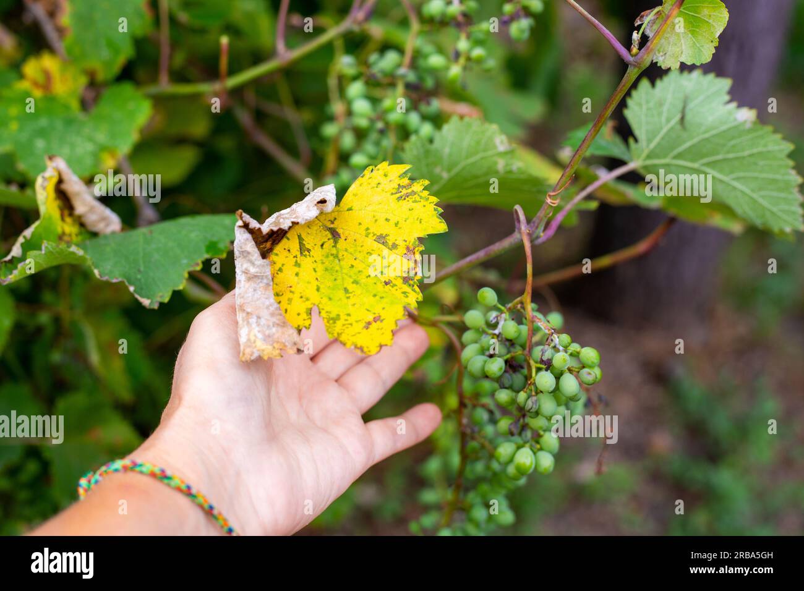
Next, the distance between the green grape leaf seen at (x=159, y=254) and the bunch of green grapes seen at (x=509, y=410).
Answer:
About 0.173 m.
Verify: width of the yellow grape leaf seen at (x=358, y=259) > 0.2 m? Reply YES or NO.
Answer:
NO.
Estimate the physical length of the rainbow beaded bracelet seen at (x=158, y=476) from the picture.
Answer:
About 0.062 m.
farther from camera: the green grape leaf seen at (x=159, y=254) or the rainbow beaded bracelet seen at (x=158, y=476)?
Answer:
The green grape leaf.
